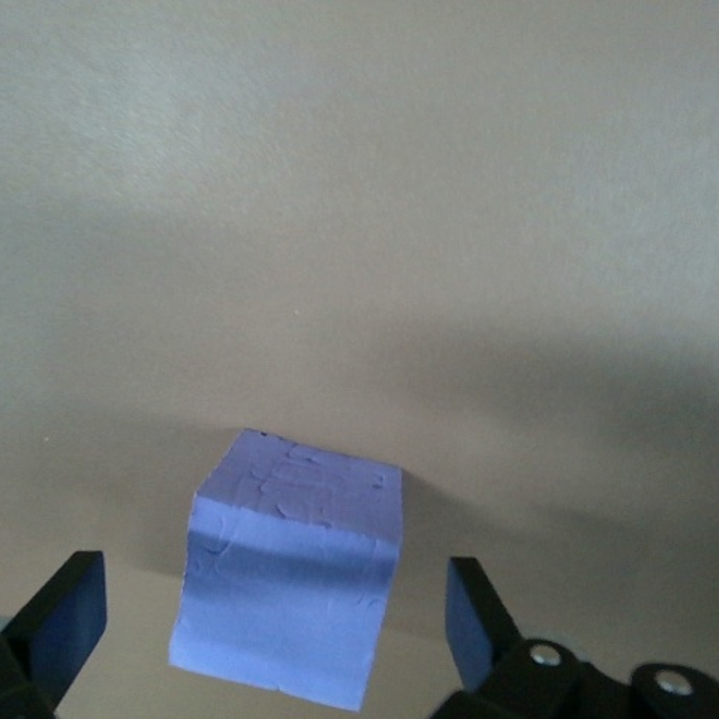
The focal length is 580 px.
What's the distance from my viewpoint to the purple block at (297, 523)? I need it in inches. Roughly 6.5in.
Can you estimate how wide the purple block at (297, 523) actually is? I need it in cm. It measures about 5.9cm.
